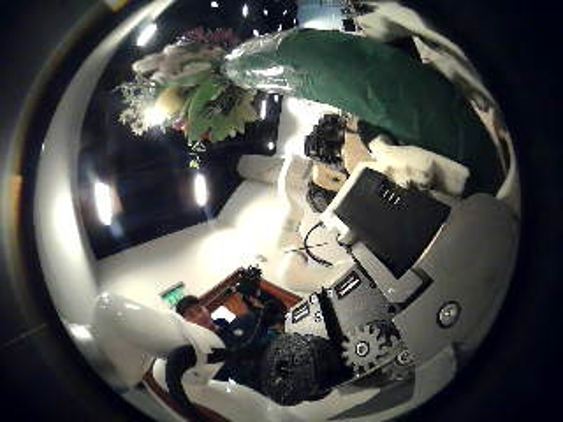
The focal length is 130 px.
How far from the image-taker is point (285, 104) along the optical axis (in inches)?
145.79

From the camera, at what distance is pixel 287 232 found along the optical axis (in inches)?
19.14

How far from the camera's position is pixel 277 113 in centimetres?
379.5

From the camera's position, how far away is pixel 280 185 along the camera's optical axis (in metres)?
0.46

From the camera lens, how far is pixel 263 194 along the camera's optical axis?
296.2 cm

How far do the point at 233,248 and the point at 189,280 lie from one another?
82.2 cm

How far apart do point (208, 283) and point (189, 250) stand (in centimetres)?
71.8

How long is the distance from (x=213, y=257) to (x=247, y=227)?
88.0cm

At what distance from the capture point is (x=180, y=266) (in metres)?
1.48

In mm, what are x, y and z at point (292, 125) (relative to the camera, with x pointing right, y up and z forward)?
(493, 2538, 3719)

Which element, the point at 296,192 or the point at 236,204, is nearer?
the point at 296,192

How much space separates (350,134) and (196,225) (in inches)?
111.85

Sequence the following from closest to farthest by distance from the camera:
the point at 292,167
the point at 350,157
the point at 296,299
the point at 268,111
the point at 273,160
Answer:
the point at 350,157, the point at 292,167, the point at 296,299, the point at 273,160, the point at 268,111

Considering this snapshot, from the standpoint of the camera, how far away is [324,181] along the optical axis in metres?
0.18

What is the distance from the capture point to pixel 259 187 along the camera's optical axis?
10.260 ft

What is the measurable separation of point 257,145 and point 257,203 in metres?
2.19

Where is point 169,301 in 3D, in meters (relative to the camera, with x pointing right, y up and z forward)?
(-1.215, -1.067, 1.020)

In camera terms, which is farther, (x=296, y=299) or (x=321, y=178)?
(x=296, y=299)

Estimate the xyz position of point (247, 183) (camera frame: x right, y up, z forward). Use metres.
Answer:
(-0.748, 0.597, 3.272)

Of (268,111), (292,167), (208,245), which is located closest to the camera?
(292,167)

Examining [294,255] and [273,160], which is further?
[273,160]

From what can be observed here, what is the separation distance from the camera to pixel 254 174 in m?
2.99

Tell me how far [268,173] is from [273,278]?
6.655ft
